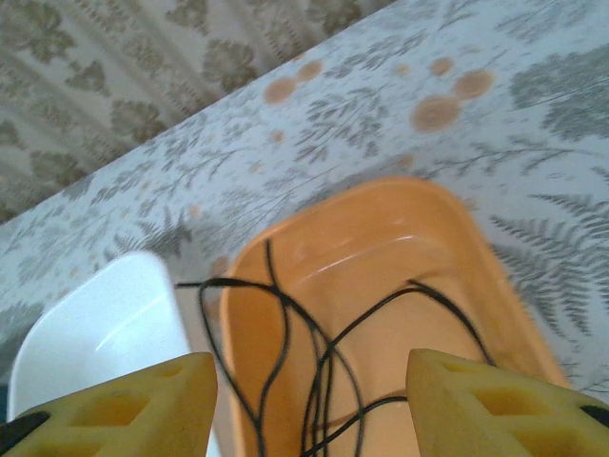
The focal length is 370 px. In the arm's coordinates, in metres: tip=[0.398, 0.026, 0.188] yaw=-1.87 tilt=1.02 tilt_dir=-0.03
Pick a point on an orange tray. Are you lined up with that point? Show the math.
Orange tray: pixel (419, 248)
Going straight down, the gripper lands at: (423, 410)
Offset right in the image: about 0.017 m
Offset up in the image: about 0.106 m
Image right, in the arm's axes = (cos(yaw), sin(yaw)) = (cos(-1.87), sin(-1.87)) = (-0.295, -0.956)
Image up, in the arm's axes = (-sin(yaw), cos(yaw)) = (0.956, -0.295)
Move = offset right * image right + offset up * image up = 0.017 * (-0.295, -0.956) + 0.106 * (0.956, -0.295) = (0.096, -0.048) m
Goal = tip + move = (0.398, 0.026) + (0.096, -0.048) = (0.494, -0.022) m
Length of the move = sqrt(0.096^2 + (-0.048)^2) = 0.107 m
Lined up (within 0.02 m)? 0.107 >= 0.02, so no
